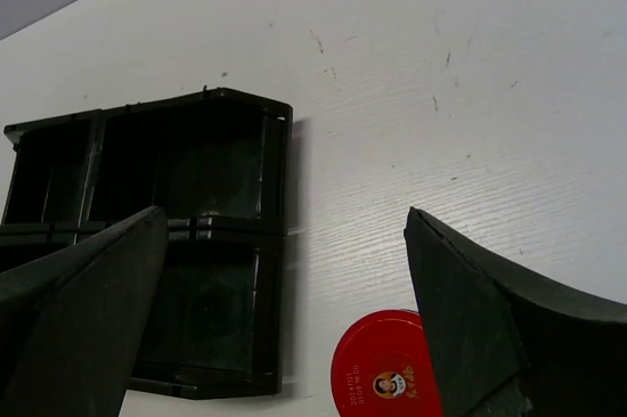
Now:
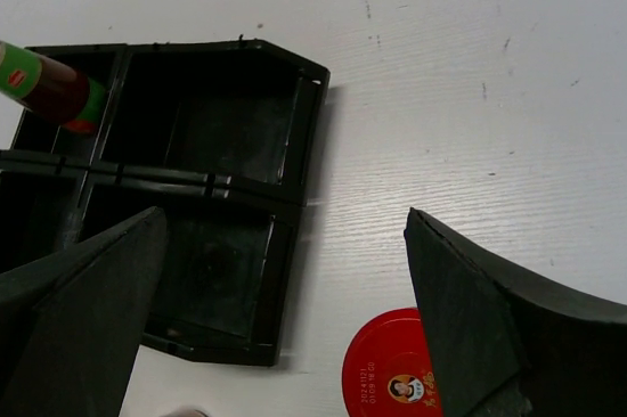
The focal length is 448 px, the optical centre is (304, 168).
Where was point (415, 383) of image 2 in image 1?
[397, 378]
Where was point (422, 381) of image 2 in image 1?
[403, 375]
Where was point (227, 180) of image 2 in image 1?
[208, 221]
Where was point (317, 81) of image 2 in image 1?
[281, 117]
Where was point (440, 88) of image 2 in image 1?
[395, 107]
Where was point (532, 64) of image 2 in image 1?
[474, 73]
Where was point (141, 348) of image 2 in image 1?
[149, 399]
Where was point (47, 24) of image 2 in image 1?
[24, 101]
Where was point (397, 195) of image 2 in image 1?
[371, 212]
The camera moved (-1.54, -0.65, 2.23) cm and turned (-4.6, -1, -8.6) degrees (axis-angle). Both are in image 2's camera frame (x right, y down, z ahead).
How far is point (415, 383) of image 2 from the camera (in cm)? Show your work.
Match in image 1: (397, 378)
Lens distortion: small
Without the rotation = (397, 378) rotated by (4.6, 1, 8.6) degrees = (373, 348)
Parallax in x = 373 - 415 = -42 px
Pixels from centre = 373 - 304 = 69 px
Depth = (focal length · move right - pixels from centre · move ahead) / parallax = (448 · (-1.54) - 69 · 2.23) / (-42) = (-689.92 - 153.87) / (-42) = -843.79 / (-42) = 20.1 cm
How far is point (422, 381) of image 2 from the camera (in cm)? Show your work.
Match in image 1: (403, 375)
Lens distortion: small
Without the rotation = (403, 375) rotated by (4.6, 1, 8.6) degrees = (379, 346)
Parallax in x = 379 - 422 = -43 px
Pixels from centre = 379 - 304 = 75 px
Depth = (focal length · move right - pixels from centre · move ahead) / parallax = (448 · (-1.54) - 75 · 2.23) / (-43) = (-689.92 - 167.25) / (-43) = -857.17 / (-43) = 19.9 cm
